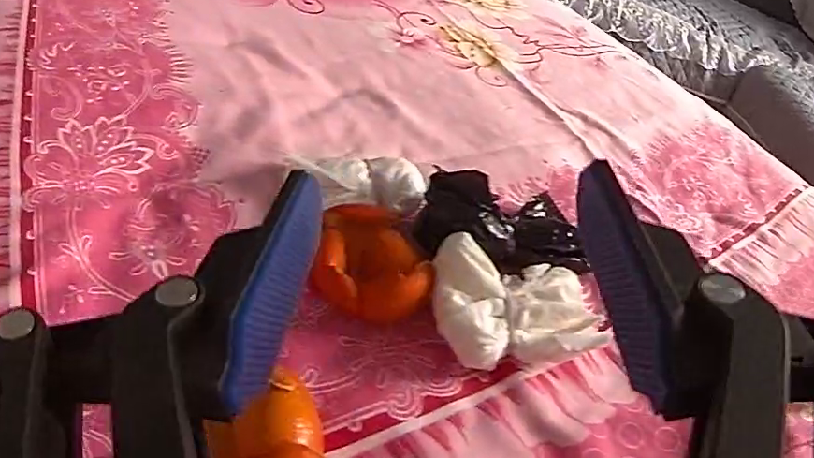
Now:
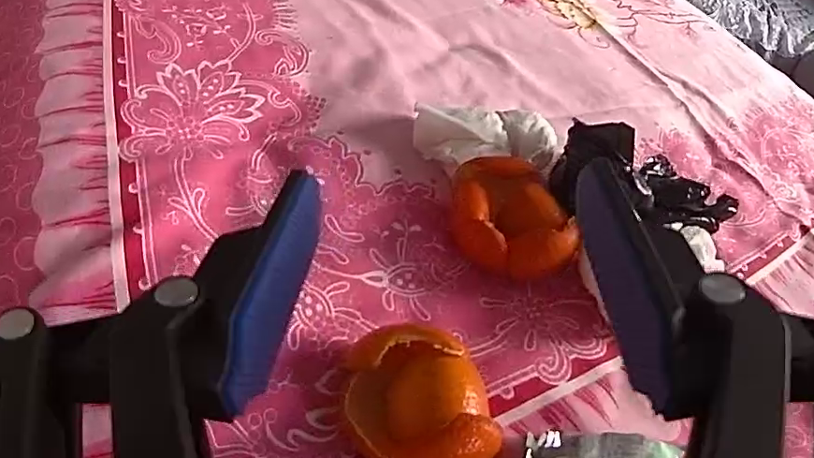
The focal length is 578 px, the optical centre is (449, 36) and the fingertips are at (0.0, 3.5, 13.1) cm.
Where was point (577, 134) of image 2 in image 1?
[437, 181]
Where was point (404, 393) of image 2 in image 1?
[241, 422]
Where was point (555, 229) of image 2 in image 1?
[402, 275]
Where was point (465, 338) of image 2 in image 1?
[319, 374]
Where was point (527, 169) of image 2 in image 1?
[385, 216]
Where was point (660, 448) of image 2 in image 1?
out of view
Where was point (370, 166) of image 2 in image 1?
[243, 213]
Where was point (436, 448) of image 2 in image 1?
out of view
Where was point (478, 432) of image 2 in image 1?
out of view
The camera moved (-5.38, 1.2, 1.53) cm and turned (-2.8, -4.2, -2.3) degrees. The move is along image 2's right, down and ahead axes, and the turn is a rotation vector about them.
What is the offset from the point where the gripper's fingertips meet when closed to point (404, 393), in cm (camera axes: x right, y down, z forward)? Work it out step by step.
Same point in image 1: (241, 422)
Lens distortion: too large to triangulate
Depth ≈ 16.0 cm
Right of the camera ≈ -1.4 cm
Down from the camera ≈ 11.5 cm
From the fingertips = (right, down, depth) - fingertips = (-1.4, 11.5, 16.0) - (0.0, 3.5, 13.1) = (-1.4, 8.0, 2.9) cm
Would the fingertips close on that exact spot? no
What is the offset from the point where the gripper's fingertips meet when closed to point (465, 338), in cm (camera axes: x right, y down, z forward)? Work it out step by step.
Same point in image 1: (319, 374)
Lens distortion: too large to triangulate
Depth ≈ 21.5 cm
Right of the camera ≈ 0.7 cm
Down from the camera ≈ 12.4 cm
From the fingertips = (right, down, depth) - fingertips = (0.7, 12.4, 21.5) - (0.0, 3.5, 13.1) = (0.7, 8.9, 8.4) cm
Would the fingertips close on that exact spot? no
